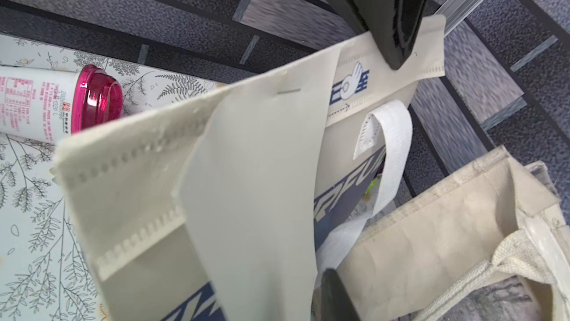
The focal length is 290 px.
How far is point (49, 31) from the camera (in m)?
0.438
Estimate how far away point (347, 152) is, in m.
0.153
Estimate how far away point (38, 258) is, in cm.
28.0
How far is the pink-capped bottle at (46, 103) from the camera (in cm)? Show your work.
True size ≈ 7.2 cm
Edges: (46, 142), (47, 69)
Size in pixels = √((47 - 46)² + (142 - 69)²) = 73 px
Depth = focal length × true size / size in pixels = 290 × 7.2 / 73 = 28.6 cm
